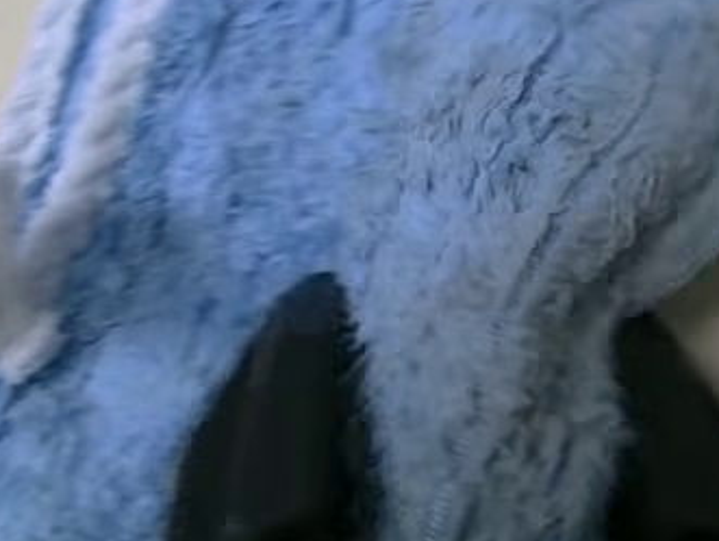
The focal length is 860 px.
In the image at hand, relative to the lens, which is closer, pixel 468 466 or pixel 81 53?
pixel 468 466

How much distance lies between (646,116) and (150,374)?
7.1 centimetres

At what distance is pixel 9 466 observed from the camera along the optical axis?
0.368 ft

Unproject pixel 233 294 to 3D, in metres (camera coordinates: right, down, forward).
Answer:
(-0.017, 0.003, 0.114)

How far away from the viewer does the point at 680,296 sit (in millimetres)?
117

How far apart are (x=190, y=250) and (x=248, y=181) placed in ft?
0.041

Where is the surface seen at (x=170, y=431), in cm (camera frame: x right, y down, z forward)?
(-2.4, 2.0, 10.9)

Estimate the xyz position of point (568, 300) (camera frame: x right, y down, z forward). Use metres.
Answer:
(0.025, 0.004, 0.100)

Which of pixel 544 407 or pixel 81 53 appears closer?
pixel 544 407

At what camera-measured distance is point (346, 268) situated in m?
0.111

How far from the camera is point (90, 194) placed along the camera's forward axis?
0.121 meters

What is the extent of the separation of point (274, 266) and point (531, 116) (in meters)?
0.039

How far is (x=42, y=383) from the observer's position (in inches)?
4.55

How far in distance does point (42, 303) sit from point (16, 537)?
0.030 m

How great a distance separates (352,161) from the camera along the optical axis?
11.5 centimetres

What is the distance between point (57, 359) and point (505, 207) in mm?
63

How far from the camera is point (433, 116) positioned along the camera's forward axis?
0.110 m

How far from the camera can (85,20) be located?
0.131 metres

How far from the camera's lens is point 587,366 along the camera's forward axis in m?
0.098

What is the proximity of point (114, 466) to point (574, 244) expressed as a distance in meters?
0.063
